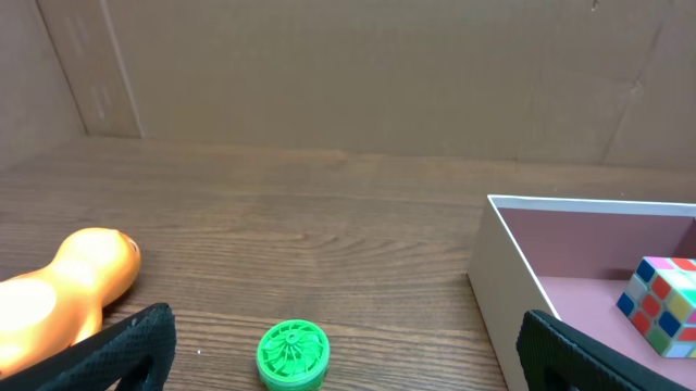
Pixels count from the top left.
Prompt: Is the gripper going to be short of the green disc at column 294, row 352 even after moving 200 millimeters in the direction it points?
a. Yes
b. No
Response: b

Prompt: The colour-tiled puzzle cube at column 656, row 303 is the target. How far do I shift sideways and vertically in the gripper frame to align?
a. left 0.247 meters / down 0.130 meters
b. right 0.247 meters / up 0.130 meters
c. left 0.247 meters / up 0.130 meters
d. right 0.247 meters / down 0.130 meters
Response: d

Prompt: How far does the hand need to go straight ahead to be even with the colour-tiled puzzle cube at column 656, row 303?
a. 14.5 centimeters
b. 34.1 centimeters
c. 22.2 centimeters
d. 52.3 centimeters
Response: a

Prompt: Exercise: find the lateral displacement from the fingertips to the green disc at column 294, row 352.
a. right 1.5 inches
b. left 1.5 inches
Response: b

